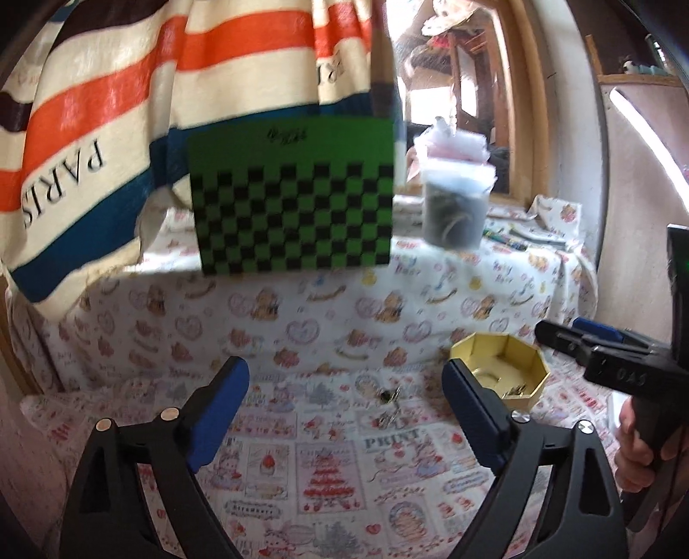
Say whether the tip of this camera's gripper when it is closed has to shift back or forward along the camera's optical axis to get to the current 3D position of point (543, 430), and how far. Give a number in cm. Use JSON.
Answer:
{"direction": "back", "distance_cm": 7.7}

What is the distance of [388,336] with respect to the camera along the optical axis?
0.298 m

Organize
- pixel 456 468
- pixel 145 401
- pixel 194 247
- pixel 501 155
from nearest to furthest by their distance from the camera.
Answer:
1. pixel 456 468
2. pixel 145 401
3. pixel 194 247
4. pixel 501 155

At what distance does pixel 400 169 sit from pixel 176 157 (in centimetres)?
23.6

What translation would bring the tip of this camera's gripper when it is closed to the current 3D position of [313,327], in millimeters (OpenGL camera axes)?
(-31, -9, -152)

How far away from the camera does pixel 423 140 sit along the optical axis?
16.67 inches

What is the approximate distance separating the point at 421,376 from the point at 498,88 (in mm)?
943

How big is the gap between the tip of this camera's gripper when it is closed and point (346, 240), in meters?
0.120

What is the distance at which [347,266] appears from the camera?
23.6 centimetres

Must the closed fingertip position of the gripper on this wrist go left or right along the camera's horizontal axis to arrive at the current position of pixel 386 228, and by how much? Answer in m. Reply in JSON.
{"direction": "right", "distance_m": 0.039}

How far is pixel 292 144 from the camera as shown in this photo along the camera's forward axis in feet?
0.597

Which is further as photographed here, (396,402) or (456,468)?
(396,402)

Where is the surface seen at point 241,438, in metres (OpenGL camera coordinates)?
(-0.095, -0.143, -0.207)

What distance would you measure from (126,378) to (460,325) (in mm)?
465

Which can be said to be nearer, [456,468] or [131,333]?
[456,468]

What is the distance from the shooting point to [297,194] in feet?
0.660

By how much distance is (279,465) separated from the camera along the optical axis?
18.6 centimetres

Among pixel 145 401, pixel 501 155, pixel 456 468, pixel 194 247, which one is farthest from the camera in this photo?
pixel 501 155

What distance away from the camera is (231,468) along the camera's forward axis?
0.174 m

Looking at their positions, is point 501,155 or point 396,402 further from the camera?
point 501,155

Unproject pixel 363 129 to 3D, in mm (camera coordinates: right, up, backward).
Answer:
(17, 126, -184)

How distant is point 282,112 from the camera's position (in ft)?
0.854

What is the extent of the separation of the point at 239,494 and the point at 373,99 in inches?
15.45

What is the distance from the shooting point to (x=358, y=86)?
0.239 meters

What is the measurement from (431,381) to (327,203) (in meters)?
0.231

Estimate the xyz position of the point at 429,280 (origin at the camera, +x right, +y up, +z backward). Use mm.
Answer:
(94, 8, -276)

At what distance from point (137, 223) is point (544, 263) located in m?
0.481
